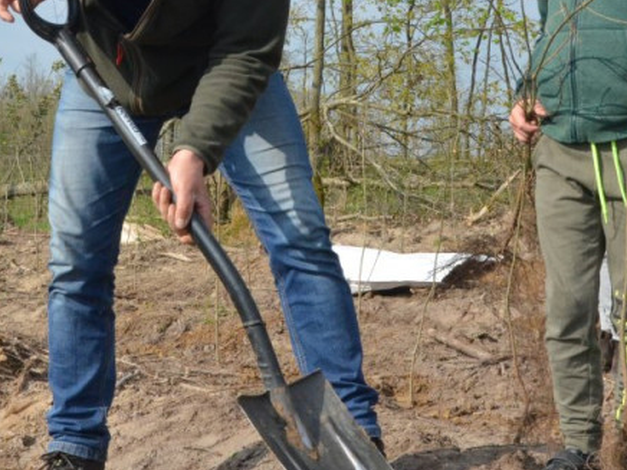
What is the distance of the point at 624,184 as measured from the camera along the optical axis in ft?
9.15

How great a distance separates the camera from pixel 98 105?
3.03 m

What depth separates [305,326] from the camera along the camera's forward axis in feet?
9.86

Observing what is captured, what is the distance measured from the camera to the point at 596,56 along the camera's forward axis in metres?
2.86

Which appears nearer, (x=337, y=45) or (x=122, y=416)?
(x=122, y=416)

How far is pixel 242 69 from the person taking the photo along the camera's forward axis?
113 inches

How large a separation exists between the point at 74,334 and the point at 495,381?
230cm

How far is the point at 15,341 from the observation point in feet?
17.7

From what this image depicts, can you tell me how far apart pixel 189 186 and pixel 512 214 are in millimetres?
1029

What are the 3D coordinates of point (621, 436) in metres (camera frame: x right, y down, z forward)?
(0.72, 0.46, 2.83)

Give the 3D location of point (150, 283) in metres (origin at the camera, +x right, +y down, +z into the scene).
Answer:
(-0.97, 0.29, 7.15)

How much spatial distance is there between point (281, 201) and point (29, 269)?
516 centimetres

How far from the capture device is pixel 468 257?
609cm

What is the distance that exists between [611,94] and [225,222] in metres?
6.94

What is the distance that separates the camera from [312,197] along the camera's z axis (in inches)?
118

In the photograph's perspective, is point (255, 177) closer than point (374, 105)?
Yes

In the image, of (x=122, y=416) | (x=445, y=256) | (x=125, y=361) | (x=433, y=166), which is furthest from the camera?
(x=433, y=166)

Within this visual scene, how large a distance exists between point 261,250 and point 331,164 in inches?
63.1

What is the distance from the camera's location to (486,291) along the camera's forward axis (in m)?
6.12

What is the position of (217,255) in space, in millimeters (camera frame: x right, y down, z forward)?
(-216, 44, 2710)

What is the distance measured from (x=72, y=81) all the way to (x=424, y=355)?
9.02 ft

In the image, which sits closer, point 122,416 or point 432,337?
point 122,416

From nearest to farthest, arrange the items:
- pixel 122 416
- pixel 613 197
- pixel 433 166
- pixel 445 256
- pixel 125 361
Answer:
pixel 613 197, pixel 122 416, pixel 125 361, pixel 445 256, pixel 433 166
